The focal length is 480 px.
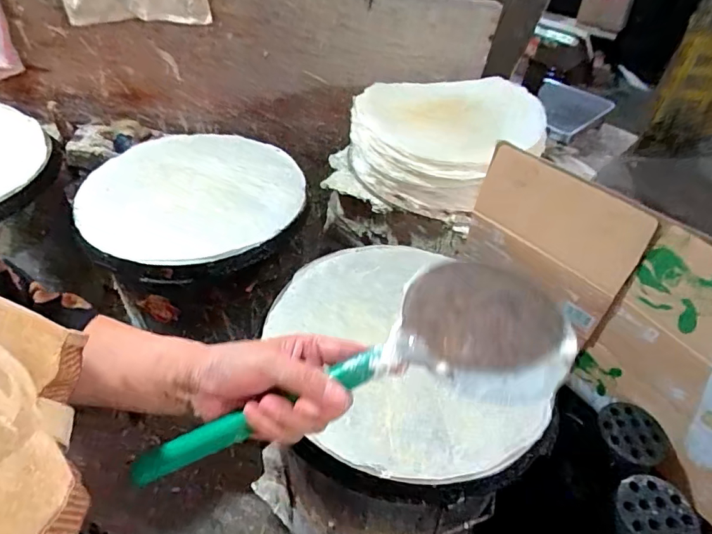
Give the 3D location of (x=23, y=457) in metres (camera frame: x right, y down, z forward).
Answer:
(-0.155, 0.089, 0.223)

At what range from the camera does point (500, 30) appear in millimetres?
1280

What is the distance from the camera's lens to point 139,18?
1.077 metres

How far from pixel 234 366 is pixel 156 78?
112.9 centimetres

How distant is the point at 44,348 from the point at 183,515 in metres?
1.046

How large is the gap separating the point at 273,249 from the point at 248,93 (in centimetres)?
69.6

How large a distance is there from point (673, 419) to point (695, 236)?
10.88 inches

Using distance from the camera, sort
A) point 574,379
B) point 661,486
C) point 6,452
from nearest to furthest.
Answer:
point 6,452 → point 661,486 → point 574,379

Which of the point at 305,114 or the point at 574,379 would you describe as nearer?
the point at 574,379

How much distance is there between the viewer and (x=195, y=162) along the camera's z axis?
0.855 metres

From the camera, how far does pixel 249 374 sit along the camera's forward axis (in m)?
0.316

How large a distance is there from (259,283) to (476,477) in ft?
1.465

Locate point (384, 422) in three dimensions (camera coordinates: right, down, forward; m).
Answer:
(0.032, 0.171, 0.522)

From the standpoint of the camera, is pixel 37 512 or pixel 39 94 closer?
pixel 37 512

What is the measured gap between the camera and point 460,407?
1.801 ft

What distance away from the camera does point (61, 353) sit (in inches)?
12.03

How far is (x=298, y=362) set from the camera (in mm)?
319

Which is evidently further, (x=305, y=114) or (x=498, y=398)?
(x=305, y=114)

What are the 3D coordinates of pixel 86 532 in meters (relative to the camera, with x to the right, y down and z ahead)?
(-0.358, 0.353, 0.631)

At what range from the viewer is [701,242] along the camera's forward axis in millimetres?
602

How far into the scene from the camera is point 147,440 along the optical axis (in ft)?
4.008

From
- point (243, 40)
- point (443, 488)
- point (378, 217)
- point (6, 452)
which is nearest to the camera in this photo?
point (6, 452)

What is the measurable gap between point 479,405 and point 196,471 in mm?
916
